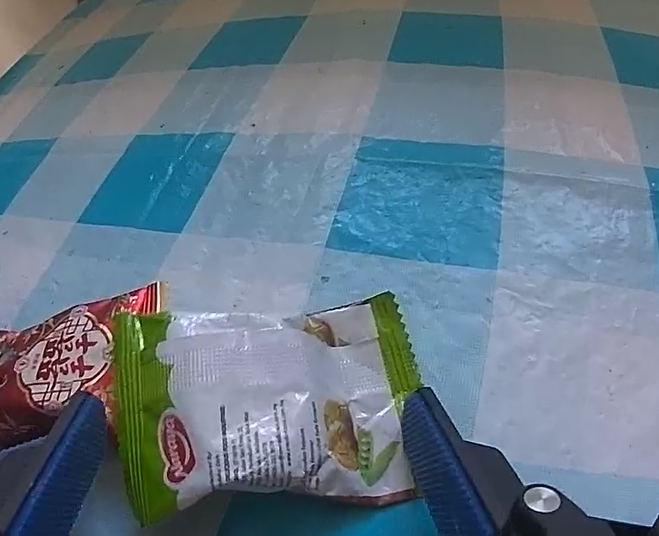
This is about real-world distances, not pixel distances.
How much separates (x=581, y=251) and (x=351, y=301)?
0.075 meters

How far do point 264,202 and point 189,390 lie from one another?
89 millimetres

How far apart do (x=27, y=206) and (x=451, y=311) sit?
19.8 cm

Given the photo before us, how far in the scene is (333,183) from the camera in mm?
184

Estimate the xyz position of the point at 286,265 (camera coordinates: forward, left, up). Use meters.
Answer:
(0.165, 0.014, 0.001)

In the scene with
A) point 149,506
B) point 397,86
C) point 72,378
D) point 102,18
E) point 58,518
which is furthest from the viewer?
point 102,18

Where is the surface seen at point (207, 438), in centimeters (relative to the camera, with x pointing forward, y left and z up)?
(10.7, 2.6, -3.8)

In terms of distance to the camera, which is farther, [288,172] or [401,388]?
[288,172]

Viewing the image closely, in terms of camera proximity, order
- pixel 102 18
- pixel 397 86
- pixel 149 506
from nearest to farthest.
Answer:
pixel 149 506 → pixel 397 86 → pixel 102 18

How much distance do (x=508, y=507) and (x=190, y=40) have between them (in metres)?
0.300

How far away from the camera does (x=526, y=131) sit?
18.5cm

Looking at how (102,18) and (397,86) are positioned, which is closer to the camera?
(397,86)

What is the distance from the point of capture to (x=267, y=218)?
0.591ft

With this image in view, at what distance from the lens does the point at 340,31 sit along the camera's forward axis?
256 millimetres

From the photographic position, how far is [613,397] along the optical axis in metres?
0.120

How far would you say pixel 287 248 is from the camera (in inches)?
6.69

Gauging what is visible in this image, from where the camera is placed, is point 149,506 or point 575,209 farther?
point 575,209

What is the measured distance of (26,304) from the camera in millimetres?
176

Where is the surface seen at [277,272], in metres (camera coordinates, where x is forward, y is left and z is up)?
(0.165, 0.017, -0.001)

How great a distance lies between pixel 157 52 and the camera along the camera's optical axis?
0.939 feet

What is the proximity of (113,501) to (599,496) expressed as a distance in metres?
0.129

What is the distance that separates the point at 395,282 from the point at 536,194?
0.199ft

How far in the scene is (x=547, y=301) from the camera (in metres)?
0.141
